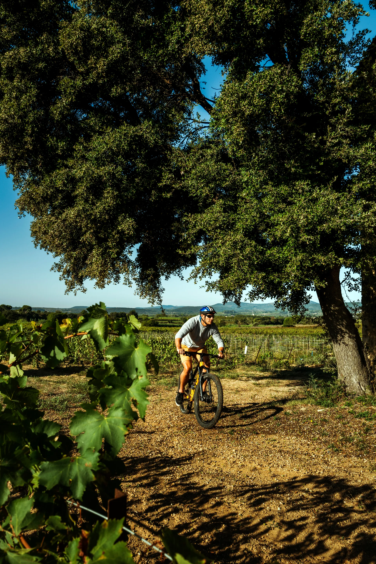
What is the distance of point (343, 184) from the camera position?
6.86 metres

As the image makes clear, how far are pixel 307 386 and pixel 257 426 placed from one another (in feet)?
12.7

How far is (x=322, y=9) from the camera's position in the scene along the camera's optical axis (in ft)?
20.6

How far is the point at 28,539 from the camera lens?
1781 mm

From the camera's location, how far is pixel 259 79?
21.2 ft

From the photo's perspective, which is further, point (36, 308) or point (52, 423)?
point (36, 308)

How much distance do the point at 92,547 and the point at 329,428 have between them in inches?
209

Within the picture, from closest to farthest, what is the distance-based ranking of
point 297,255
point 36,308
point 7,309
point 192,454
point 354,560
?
point 354,560, point 192,454, point 297,255, point 7,309, point 36,308

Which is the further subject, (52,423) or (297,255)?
(297,255)

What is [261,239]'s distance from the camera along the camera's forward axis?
23.4ft

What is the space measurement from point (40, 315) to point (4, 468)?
1380 inches

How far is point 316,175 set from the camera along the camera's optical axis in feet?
22.8

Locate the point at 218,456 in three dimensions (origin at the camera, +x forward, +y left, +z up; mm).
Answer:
(4430, -401, -2294)

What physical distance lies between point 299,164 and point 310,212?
4.56 feet

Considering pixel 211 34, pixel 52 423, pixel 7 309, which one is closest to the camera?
pixel 52 423

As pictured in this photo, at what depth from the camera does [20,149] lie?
9078 millimetres

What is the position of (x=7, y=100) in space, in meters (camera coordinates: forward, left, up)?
(8.74, 4.70, 4.71)

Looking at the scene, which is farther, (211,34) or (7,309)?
(7,309)

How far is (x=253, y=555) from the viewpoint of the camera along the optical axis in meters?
2.48

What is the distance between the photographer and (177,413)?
21.4 feet

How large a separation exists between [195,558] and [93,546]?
1.23ft

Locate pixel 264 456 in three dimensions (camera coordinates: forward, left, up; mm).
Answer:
(4398, -1001, -2286)

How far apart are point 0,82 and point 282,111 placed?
753 cm
